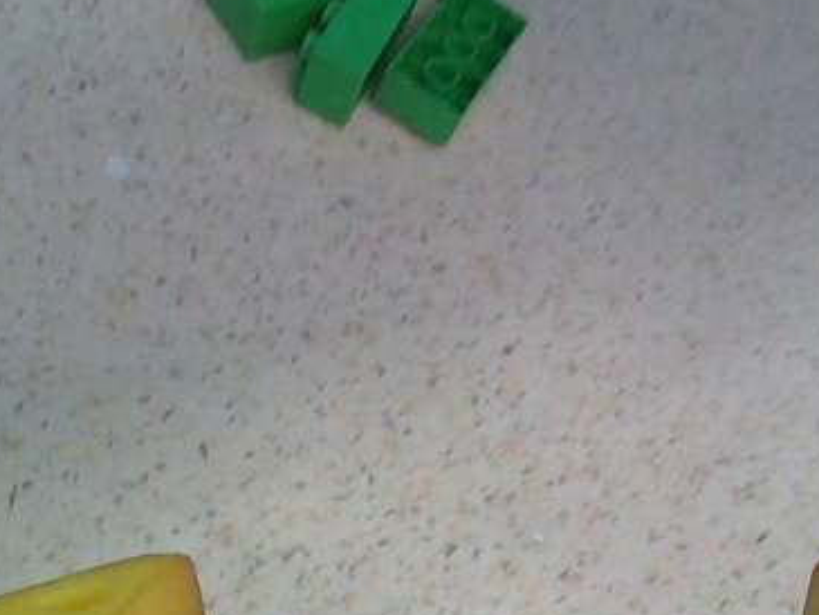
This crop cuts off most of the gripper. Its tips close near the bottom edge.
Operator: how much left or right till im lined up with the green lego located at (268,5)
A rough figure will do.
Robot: I'd say 8 cm to the left.
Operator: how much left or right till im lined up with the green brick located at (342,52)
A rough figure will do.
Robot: I'd say 5 cm to the left.
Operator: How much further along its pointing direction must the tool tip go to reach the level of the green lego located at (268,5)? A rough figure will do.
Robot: Around 23 cm to go.
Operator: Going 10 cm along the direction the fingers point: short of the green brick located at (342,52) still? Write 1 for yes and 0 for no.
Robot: 1
